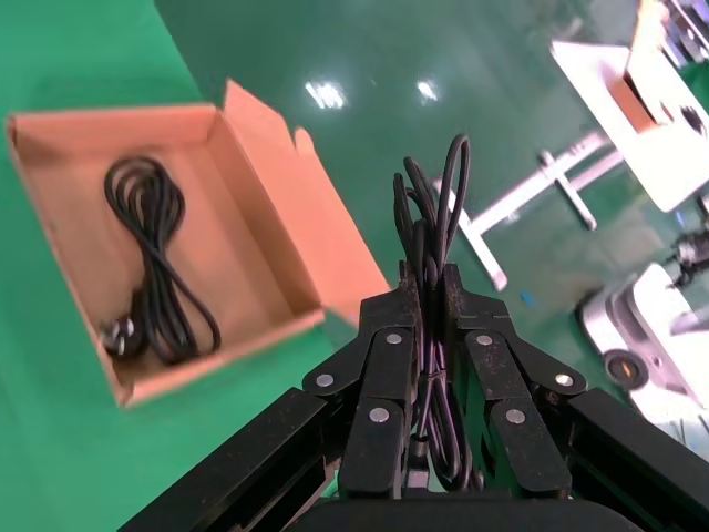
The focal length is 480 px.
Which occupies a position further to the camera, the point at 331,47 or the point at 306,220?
the point at 331,47

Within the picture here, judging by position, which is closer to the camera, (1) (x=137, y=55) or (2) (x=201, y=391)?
(2) (x=201, y=391)

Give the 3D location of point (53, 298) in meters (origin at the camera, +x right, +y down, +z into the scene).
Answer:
(-0.236, 0.026, 0.401)

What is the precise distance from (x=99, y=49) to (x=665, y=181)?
1350 millimetres

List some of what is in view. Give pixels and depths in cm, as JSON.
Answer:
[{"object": "box", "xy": [290, 238], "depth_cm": 48.3}]

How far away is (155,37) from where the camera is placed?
572 mm

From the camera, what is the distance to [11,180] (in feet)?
1.397

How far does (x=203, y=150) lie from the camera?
52.6 centimetres

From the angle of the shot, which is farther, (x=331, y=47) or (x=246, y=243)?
(x=331, y=47)

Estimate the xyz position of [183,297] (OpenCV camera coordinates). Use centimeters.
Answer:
(-15.3, 2.9, 45.0)

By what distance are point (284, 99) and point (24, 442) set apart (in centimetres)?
53.2

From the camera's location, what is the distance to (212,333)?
0.451 meters

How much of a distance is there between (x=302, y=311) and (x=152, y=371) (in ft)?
0.473

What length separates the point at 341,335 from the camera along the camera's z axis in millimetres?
521

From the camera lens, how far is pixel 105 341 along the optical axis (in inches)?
15.90

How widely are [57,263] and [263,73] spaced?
1.386ft

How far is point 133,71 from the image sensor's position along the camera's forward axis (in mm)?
536

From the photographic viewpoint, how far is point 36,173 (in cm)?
43.9
